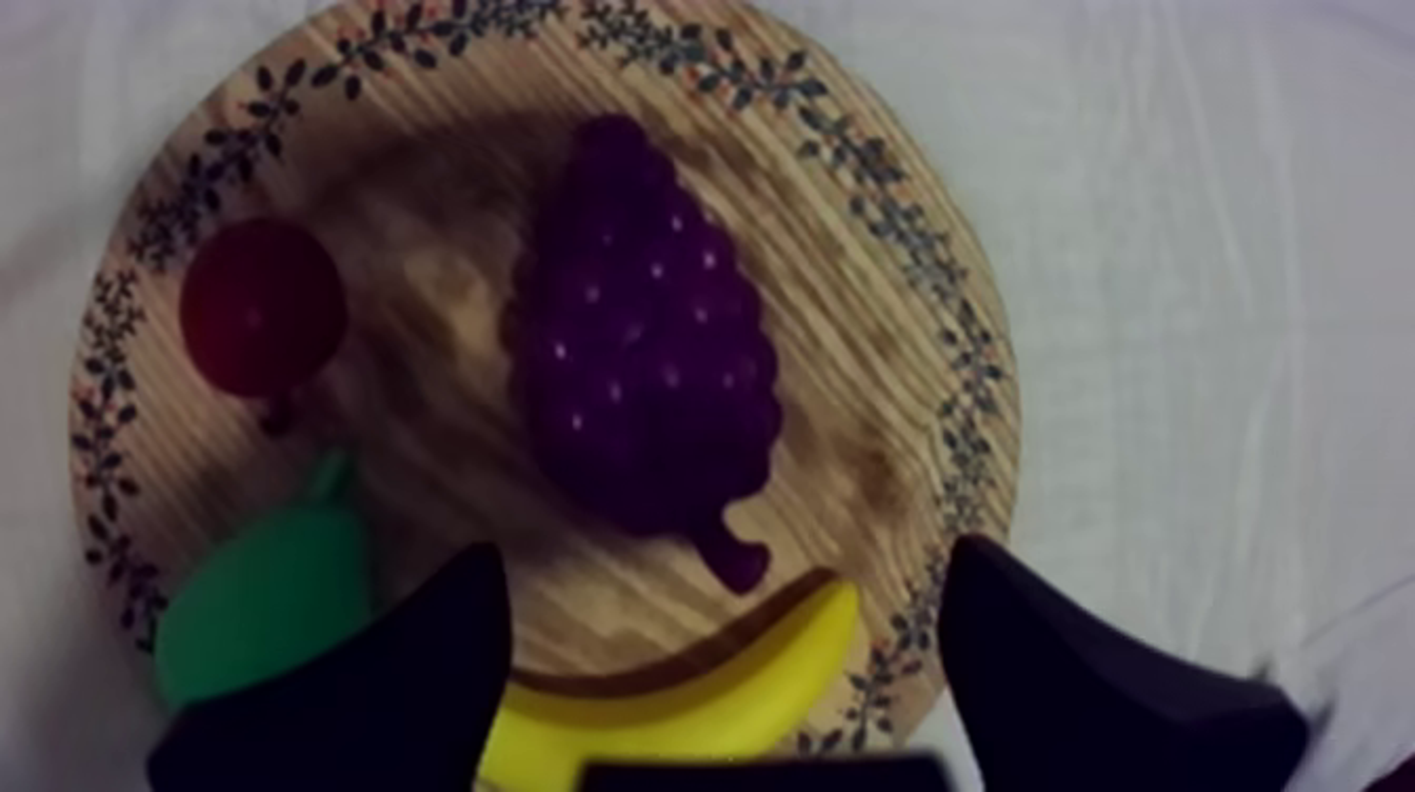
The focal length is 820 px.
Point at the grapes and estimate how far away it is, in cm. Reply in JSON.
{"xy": [641, 390], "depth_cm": 20.7}
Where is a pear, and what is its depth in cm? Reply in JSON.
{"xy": [264, 614], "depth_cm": 18.7}
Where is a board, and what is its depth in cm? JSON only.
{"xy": [895, 422], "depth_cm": 27.2}
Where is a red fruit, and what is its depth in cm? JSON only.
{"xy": [264, 308], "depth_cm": 18.8}
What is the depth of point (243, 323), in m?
0.187
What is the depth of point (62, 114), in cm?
20.3
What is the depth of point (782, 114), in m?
0.250
